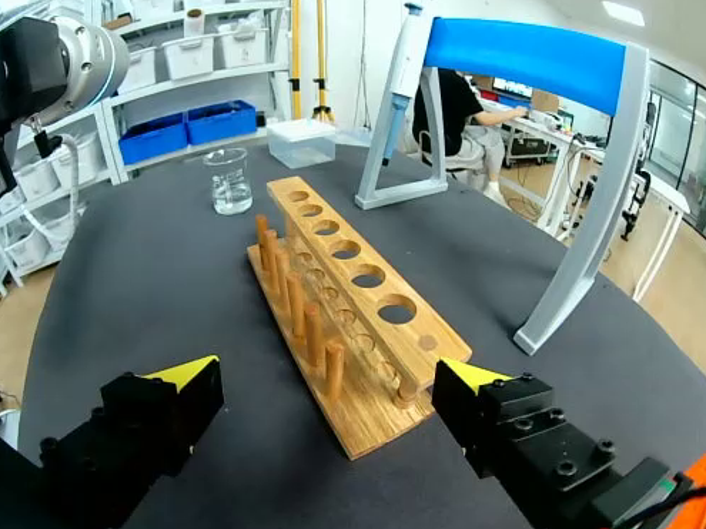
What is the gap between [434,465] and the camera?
162 mm

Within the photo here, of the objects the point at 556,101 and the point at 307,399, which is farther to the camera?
the point at 556,101

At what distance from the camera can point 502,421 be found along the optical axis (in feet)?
0.225

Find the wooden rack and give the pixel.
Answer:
(360,287)

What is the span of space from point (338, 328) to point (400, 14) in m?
2.951

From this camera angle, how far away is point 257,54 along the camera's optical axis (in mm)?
1381

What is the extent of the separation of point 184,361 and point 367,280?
0.623 feet

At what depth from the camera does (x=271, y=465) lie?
0.522 ft

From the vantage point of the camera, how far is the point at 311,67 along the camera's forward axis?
1.987m

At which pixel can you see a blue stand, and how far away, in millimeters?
(531, 50), 180 millimeters

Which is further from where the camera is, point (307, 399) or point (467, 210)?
point (467, 210)

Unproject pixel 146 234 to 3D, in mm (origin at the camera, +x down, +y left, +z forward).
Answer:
(-42, 301, 364)

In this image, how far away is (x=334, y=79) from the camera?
215.0cm

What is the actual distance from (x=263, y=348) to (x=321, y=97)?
6.487ft

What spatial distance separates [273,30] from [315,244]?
7.176 ft

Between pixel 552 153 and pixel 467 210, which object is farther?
pixel 552 153

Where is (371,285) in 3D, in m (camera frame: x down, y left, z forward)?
(0.021, -0.018, 0.299)

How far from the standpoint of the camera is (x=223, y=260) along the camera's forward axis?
12.73 inches

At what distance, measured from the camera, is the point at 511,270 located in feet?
1.051
